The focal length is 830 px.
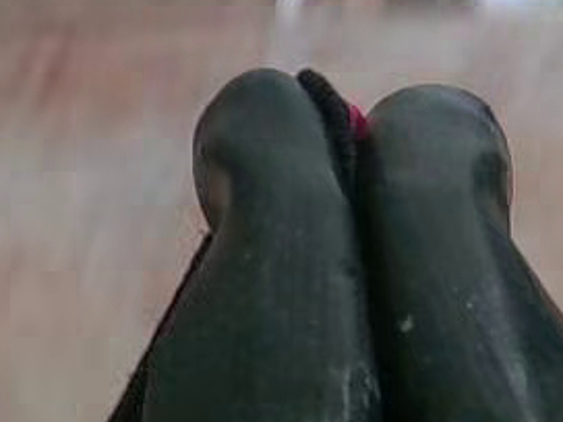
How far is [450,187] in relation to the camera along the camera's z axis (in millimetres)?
79

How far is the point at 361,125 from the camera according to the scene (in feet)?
0.317

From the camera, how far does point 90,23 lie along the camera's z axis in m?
0.746

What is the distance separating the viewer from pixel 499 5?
2.518 ft

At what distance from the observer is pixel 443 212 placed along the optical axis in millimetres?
74

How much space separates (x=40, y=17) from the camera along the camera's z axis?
0.853 meters

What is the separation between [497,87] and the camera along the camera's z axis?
0.574m

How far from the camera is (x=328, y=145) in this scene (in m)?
0.090

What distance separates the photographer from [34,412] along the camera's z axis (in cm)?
32.4
